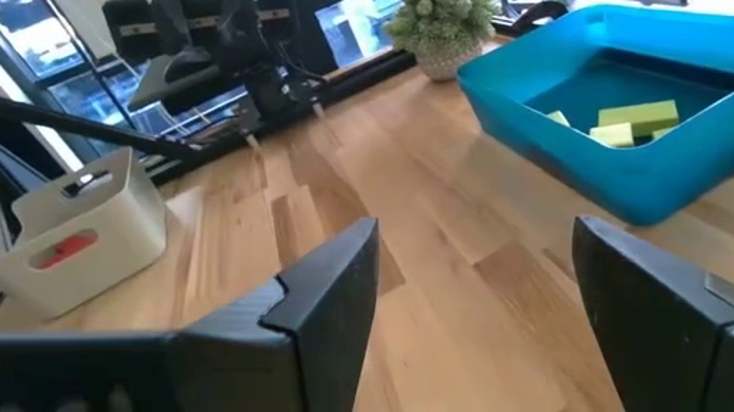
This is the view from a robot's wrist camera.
Give me the fingertip distance to the yellow-green block @ x=652, y=116. In mm, please.
Answer: 314 mm.
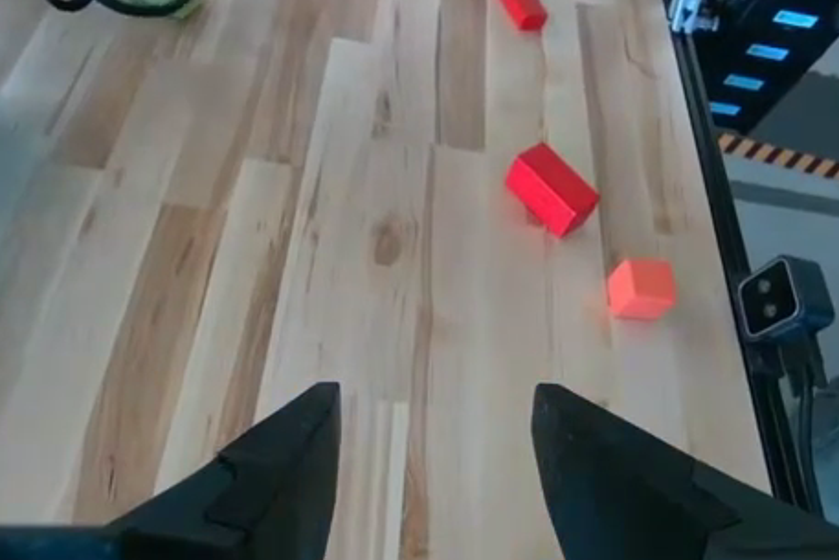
Give me the fingertip distance to the orange cube. In mm, please.
Answer: 314 mm.
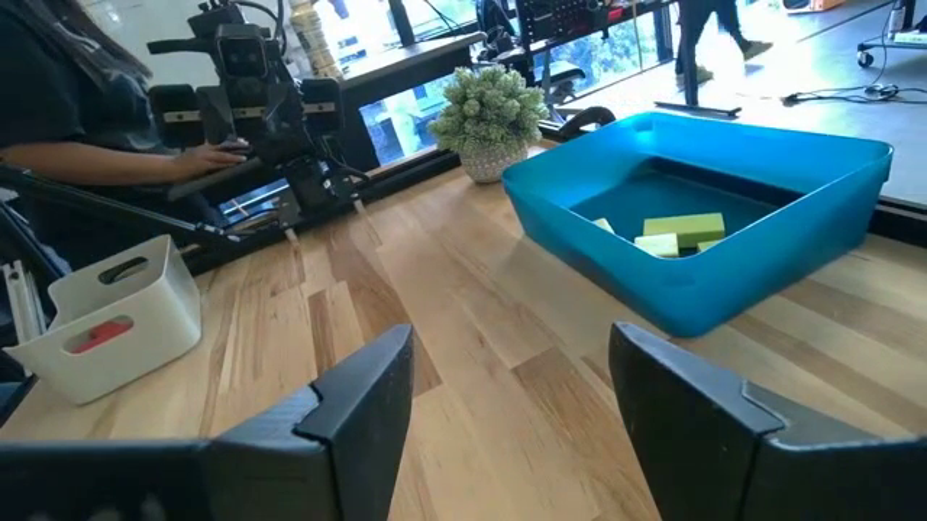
Give me the fingertip distance to the yellow-green block @ x=697, y=229. In mm, please.
Answer: 315 mm.
